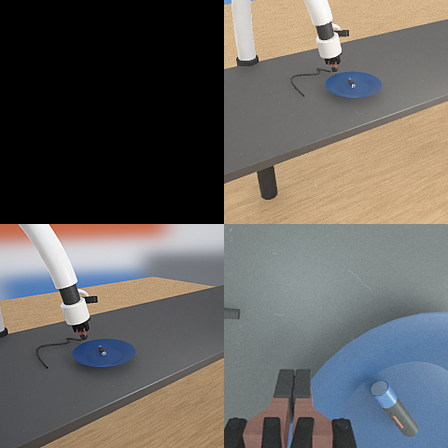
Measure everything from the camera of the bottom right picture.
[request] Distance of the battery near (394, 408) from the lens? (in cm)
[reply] 15.8 cm
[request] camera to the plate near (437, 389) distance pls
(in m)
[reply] 0.183 m
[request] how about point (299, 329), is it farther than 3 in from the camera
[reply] yep
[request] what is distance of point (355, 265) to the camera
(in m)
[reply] 0.134 m
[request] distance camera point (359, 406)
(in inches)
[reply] 6.6 in
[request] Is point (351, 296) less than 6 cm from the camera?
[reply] nope
